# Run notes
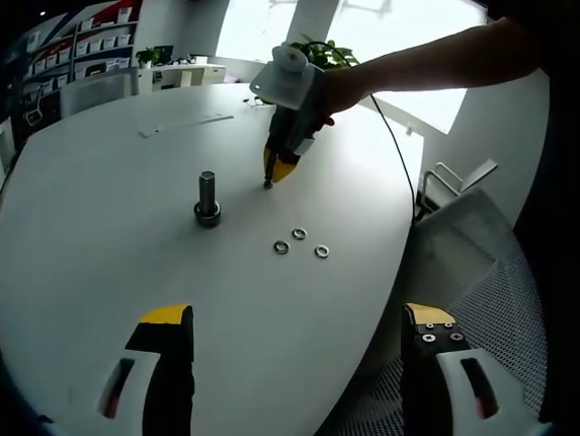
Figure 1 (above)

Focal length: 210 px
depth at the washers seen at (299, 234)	28.8 centimeters
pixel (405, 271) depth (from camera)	29.0 centimeters
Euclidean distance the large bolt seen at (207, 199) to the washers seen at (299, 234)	12.9 centimeters
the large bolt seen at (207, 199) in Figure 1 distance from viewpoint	23.7 centimeters
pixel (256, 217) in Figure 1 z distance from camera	29.2 centimeters
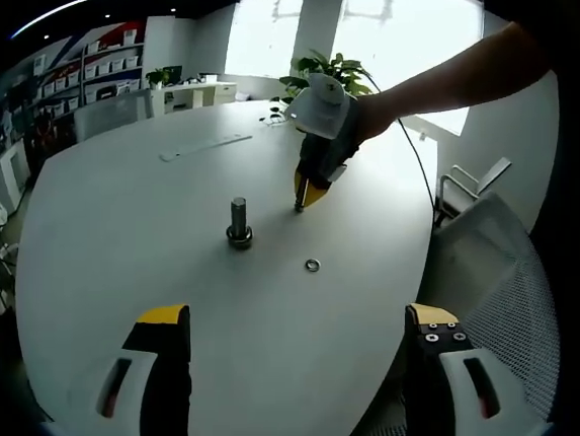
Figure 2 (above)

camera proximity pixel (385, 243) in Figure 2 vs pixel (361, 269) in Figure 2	pixel (361, 269) in Figure 2
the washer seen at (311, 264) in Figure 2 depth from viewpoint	27.5 centimeters
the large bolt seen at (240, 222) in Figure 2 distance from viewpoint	25.8 centimeters
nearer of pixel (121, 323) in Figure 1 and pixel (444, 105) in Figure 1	pixel (121, 323) in Figure 1
